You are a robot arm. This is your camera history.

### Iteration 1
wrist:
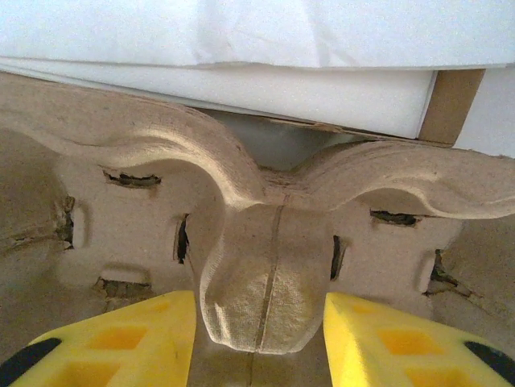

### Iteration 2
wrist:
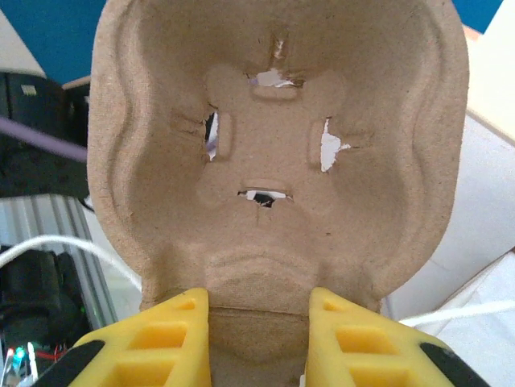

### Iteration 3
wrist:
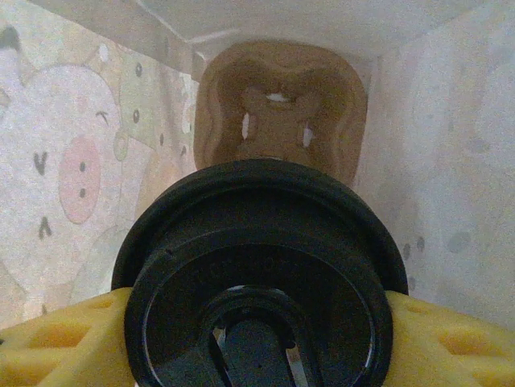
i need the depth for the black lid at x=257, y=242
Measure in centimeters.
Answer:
7 cm
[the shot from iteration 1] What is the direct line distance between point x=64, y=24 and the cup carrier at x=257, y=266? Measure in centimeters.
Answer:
11 cm
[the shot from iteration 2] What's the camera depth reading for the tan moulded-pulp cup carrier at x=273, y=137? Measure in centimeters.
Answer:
12 cm
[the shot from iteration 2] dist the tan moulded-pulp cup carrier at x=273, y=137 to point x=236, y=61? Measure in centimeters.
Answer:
3 cm
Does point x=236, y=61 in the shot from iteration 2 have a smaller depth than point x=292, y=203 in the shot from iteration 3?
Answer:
nope
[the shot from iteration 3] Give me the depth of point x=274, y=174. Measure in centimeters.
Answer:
8 cm
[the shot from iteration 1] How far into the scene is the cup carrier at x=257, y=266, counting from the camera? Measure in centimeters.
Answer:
9 cm
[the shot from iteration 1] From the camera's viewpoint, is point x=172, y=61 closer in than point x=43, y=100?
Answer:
nope
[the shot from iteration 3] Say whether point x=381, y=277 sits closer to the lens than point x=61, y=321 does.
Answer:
nope
